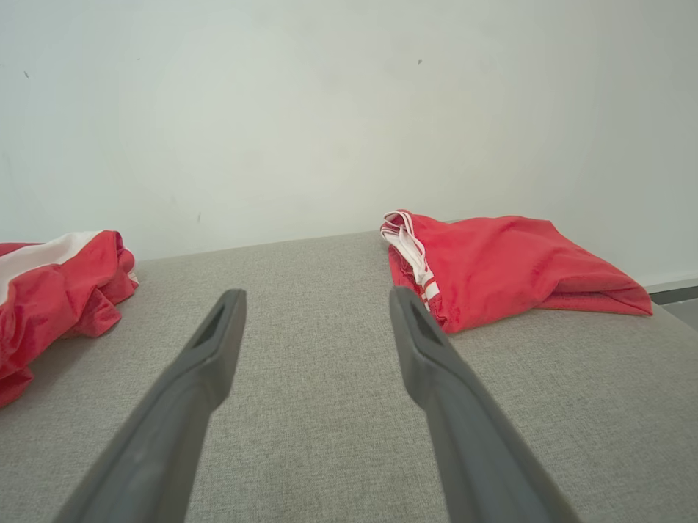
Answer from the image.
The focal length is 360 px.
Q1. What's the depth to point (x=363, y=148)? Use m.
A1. It's 0.61 meters away.

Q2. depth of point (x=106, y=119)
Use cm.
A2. The depth is 54 centimeters.

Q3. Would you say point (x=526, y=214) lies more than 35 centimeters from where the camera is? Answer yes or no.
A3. yes

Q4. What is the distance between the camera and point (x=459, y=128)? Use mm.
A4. Maybe 626 millimeters.

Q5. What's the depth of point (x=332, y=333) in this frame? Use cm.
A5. About 29 centimeters from the camera.

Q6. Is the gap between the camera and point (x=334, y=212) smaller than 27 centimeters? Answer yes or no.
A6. no

